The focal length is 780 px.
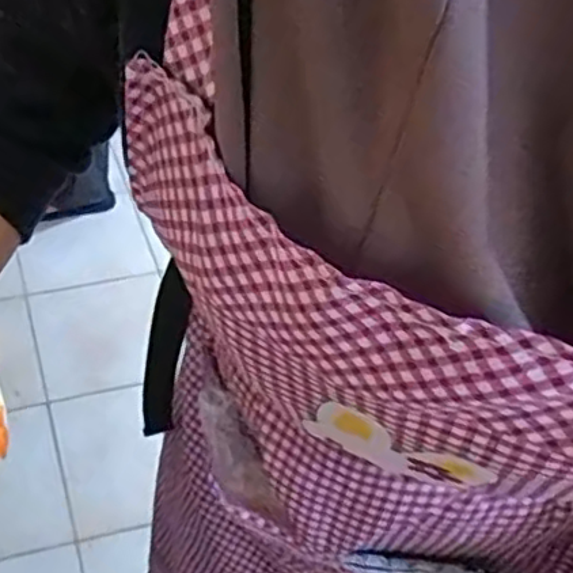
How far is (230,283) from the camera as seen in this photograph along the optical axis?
241 millimetres

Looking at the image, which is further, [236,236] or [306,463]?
[306,463]

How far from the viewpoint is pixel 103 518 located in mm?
1312

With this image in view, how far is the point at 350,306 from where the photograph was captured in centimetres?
20.9

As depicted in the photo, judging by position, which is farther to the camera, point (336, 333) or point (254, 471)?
point (254, 471)

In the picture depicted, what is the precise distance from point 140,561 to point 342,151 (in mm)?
1215

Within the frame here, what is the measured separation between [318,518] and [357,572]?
4.6 cm

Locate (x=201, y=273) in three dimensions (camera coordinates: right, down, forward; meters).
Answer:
(-0.028, -0.004, 0.250)

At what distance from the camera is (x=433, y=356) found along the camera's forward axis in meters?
0.21

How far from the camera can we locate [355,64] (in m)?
0.18

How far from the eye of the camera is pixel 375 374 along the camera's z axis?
225 mm

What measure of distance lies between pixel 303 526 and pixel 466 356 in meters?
0.25

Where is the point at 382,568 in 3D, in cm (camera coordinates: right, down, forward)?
(5.1, 15.5, 43.3)

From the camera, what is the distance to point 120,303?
1.58 m

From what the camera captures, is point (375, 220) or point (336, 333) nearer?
point (375, 220)

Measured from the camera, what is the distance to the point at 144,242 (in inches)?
66.09

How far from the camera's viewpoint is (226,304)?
251 millimetres

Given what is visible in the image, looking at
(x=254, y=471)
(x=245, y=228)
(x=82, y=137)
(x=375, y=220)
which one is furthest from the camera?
(x=254, y=471)

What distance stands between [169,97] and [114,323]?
1364mm

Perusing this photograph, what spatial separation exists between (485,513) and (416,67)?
279mm

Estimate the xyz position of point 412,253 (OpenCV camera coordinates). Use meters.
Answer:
(0.030, -0.008, 0.197)

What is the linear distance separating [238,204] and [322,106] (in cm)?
4.1

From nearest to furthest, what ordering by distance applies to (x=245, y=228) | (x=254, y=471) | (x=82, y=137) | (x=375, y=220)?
(x=375, y=220) < (x=245, y=228) < (x=82, y=137) < (x=254, y=471)
